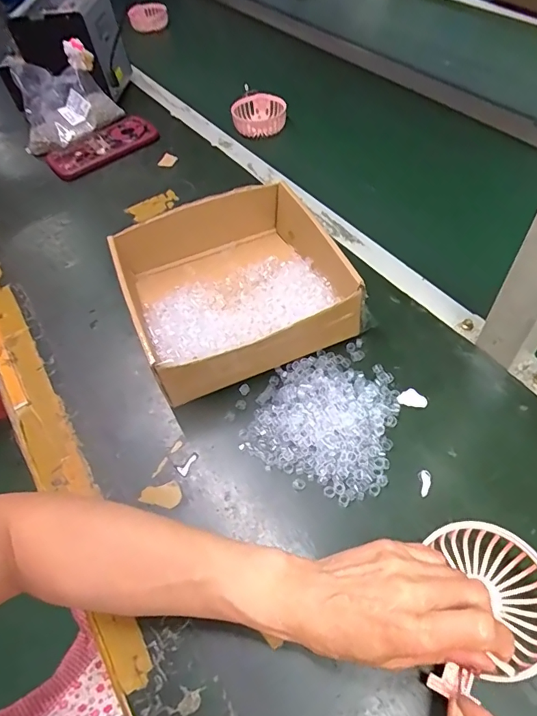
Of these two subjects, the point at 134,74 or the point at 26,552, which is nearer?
the point at 26,552

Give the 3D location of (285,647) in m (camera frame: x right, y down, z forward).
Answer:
(0.011, 0.197, 0.313)

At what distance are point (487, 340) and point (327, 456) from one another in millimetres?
189

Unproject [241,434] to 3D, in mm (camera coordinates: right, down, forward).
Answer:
(-24, 68, 407)

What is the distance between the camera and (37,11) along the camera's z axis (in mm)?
757

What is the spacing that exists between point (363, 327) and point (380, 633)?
271 millimetres

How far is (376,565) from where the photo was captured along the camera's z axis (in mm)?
288

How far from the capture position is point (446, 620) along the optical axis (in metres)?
0.249

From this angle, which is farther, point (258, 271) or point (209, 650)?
point (258, 271)

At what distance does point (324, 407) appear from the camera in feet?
1.300

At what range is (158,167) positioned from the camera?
26.40 inches

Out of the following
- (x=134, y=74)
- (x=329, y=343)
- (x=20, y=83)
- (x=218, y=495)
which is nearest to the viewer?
(x=218, y=495)

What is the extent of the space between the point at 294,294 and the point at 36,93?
1.897ft

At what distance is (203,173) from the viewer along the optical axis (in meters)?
0.668

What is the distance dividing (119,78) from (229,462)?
0.786m

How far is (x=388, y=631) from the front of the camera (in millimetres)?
257

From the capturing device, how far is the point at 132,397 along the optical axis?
1.480ft

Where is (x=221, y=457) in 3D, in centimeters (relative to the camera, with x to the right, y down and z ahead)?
(-4.1, 8.6, 39.9)

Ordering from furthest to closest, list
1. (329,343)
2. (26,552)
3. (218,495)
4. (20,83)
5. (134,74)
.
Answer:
(134,74)
(20,83)
(329,343)
(218,495)
(26,552)

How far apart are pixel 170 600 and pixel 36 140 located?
0.709m

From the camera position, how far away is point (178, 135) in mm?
737

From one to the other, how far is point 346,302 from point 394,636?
0.258 m

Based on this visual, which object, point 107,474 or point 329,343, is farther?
point 329,343
